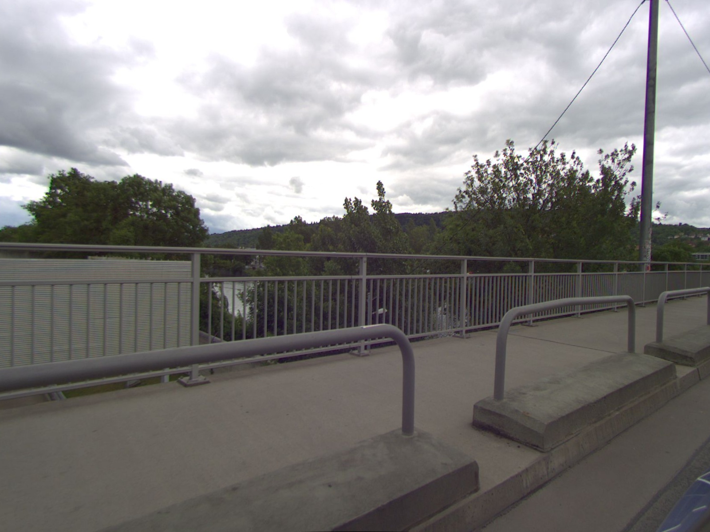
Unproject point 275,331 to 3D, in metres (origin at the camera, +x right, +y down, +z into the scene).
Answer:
(-6.09, 4.83, 33.90)

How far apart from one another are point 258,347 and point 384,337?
13.9m

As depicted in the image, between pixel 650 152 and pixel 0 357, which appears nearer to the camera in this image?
pixel 650 152

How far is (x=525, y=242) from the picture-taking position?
1426cm

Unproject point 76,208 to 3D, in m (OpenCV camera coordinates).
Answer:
(-25.75, -5.11, 40.89)

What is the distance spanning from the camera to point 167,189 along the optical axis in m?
43.2

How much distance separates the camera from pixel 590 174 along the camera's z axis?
15499 mm

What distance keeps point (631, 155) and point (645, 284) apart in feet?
19.9

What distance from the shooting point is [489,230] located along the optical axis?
18.7m

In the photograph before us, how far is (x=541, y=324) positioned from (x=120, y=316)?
637 inches

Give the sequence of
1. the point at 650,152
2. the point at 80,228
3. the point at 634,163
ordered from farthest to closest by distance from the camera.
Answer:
the point at 80,228, the point at 634,163, the point at 650,152

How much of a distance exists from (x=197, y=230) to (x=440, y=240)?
116 ft

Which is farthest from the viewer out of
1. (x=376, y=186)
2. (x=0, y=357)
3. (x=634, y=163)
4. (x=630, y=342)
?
(x=376, y=186)

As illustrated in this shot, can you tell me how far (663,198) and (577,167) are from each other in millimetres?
3509

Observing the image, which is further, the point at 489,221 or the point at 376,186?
the point at 376,186

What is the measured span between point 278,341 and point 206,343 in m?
8.62

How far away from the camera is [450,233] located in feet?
55.0

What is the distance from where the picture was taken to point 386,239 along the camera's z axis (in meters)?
23.0

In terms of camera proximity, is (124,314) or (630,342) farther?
(124,314)

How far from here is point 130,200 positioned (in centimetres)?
4105

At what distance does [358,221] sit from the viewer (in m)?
22.2

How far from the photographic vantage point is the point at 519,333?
24.8 ft

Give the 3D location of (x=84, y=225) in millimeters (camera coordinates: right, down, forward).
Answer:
(-24414, -3533, 39880)
